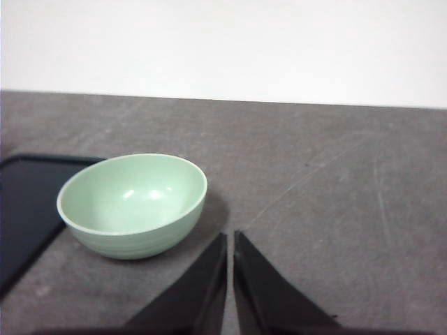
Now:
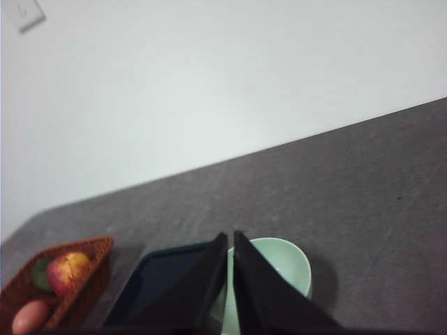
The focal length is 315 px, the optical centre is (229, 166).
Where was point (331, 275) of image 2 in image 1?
[223, 211]
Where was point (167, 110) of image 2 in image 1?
[95, 14]
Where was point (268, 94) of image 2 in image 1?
[213, 40]
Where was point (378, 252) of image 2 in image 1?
[275, 201]
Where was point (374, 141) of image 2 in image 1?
[297, 119]
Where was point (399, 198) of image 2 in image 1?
[306, 165]
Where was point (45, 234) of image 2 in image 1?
out of view
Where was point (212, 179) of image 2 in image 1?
[124, 108]
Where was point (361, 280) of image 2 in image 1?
[252, 220]
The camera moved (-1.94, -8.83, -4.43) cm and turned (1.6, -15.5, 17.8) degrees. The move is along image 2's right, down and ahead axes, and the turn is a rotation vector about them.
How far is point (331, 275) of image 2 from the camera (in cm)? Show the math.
Same point in image 1: (223, 211)
Lens distortion: small
Without the rotation = (223, 211) rotated by (-1.6, 15.5, -17.8) degrees = (325, 208)
Shift in y = 208 − 275 = -67 px
Pixels from centre = 208 − 166 = 42 px
Depth = (focal length × move down − pixels from centre × move ahead) ÷ shift = (315 × (-8.83) − 42 × (-4.43)) ÷ (-67) = (-2781.45 − (-186.06)) ÷ (-67) = -2595.39 ÷ (-67) = 38.7 cm
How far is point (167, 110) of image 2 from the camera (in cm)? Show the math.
Same point in image 1: (95, 14)
Lens distortion: small
Without the rotation = (95, 14) rotated by (-1.6, 15.5, -17.8) degrees = (153, 68)
Shift in y = 68 − 110 = -42 px
Pixels from centre = 68 − 166 = -98 px
Depth = (focal length × move down − pixels from centre × move ahead) ÷ shift = (315 × (-8.83) − (-98) × (-4.43)) ÷ (-42) = (-2781.45 − 434.14) ÷ (-42) = -3215.59 ÷ (-42) = 76.6 cm
